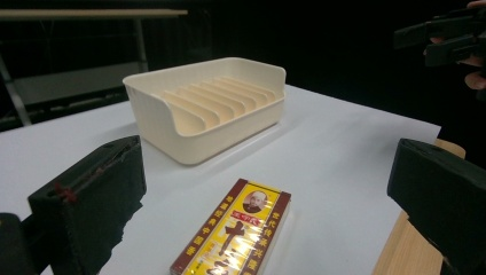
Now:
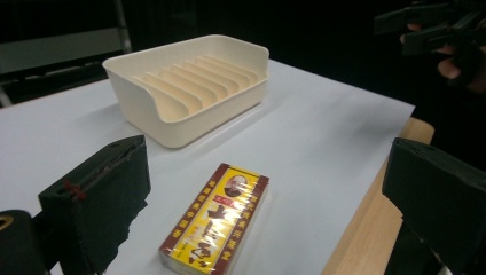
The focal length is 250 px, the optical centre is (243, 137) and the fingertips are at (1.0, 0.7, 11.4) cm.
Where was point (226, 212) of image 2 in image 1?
[245, 229]
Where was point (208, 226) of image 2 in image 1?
[225, 243]
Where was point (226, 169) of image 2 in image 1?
[244, 184]
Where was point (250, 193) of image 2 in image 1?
[271, 209]
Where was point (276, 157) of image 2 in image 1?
[297, 175]
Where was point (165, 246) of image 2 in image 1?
[177, 265]
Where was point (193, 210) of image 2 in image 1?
[209, 226]
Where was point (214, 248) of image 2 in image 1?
[233, 267]
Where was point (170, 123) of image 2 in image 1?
[186, 136]
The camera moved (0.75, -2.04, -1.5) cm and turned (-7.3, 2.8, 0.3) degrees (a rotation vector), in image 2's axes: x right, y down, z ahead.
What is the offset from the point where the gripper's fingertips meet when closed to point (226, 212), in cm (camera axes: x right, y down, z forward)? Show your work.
Same point in image 1: (245, 229)
Lens distortion: small
Without the rotation = (245, 229) rotated by (7.3, -2.8, -0.3) degrees = (233, 194)
Shift in y = 194 - 212 = -18 px
Pixels from centre = 194 - 137 = 57 px
Depth = (focal length * move down - pixels from centre * move ahead) / shift = (250 * (-2.04) - 57 * (-1.5)) / (-18) = (-510 - (-85.5)) / (-18) = -424.5 / (-18) = 23.6 cm
Right of the camera = (x - centre x) * depth / focal length = (226 - 243) * 23.6 / 250 = -1.6 cm
Down from the camera = (y - centre y) * depth / focal length = (212 - 137) * 23.6 / 250 = 7.1 cm
Offset = (right, down, depth) - fingertips = (-1.6, 7.1, 23.6) - (1.0, 0.7, 11.4) = (-2.6, 6.4, 12.2) cm
Between the fingers? no
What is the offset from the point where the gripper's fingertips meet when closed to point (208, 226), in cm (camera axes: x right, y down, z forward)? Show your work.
Same point in image 1: (225, 243)
Lens distortion: small
Without the rotation = (225, 243) rotated by (7.3, -2.8, -0.3) degrees = (214, 208)
Shift in y = 208 - 226 = -18 px
Pixels from centre = 208 - 137 = 71 px
Depth = (focal length * move down - pixels from centre * move ahead) / shift = (250 * (-2.04) - 71 * (-1.5)) / (-18) = (-510 - (-106.5)) / (-18) = -403.5 / (-18) = 22.4 cm
Right of the camera = (x - centre x) * depth / focal length = (208 - 243) * 22.4 / 250 = -3.1 cm
Down from the camera = (y - centre y) * depth / focal length = (226 - 137) * 22.4 / 250 = 8.0 cm
Offset = (right, down, depth) - fingertips = (-3.1, 8.0, 22.4) - (1.0, 0.7, 11.4) = (-4.1, 7.3, 11.0) cm
Between the fingers? no
